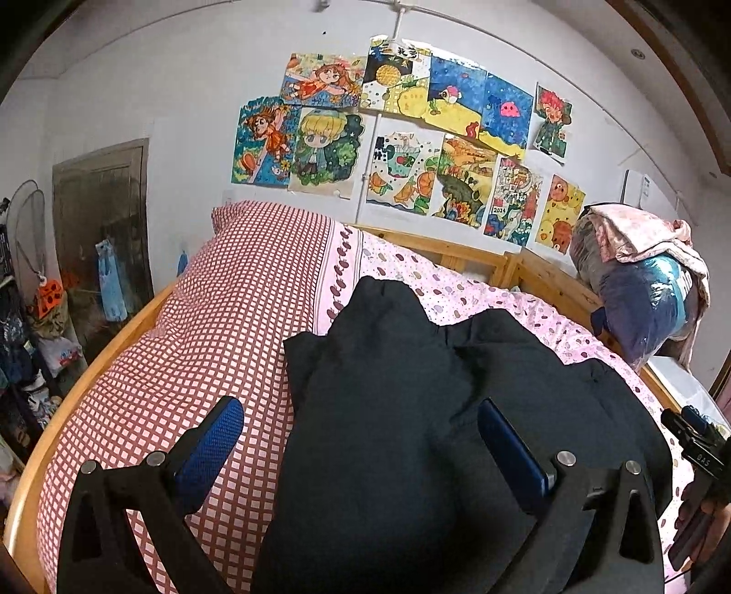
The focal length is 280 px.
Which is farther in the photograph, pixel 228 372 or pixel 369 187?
pixel 369 187

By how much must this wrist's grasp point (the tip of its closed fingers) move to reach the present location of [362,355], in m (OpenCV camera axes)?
(0.001, -0.012, 0.029)

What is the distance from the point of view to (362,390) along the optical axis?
13.7cm

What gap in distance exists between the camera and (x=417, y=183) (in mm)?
1028

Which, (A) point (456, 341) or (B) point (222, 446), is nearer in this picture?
(B) point (222, 446)

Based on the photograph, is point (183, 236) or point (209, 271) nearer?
point (209, 271)

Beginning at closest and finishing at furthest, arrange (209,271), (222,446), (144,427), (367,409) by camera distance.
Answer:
(222,446) < (367,409) < (144,427) < (209,271)

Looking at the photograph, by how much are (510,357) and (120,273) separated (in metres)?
1.72

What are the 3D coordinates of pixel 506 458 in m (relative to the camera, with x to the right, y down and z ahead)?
(0.050, 0.048, 0.078)

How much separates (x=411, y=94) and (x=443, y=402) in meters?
1.15

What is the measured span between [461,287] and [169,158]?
1.30 metres

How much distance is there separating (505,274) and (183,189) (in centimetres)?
150.1

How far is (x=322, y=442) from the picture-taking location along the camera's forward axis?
11.5 centimetres

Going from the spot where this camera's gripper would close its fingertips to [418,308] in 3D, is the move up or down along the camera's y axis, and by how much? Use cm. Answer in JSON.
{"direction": "up", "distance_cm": 4.2}

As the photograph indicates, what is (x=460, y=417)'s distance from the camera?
136 millimetres

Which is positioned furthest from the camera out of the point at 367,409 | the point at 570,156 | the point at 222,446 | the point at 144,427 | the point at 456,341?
the point at 570,156

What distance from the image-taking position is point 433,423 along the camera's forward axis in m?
0.13

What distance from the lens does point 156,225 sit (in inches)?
41.17

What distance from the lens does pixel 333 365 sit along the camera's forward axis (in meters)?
0.15

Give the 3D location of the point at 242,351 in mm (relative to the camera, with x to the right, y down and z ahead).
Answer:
(-122, 36, 274)

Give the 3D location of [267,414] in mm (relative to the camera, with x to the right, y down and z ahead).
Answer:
(-81, 86, 228)

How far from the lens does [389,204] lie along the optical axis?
3.507 ft

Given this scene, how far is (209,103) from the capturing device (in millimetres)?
803

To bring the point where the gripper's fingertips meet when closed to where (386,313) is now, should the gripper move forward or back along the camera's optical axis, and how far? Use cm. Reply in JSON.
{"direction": "forward", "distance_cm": 7.1}

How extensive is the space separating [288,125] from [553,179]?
1.23 m

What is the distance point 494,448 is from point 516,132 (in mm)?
1342

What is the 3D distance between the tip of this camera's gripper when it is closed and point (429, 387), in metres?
0.04
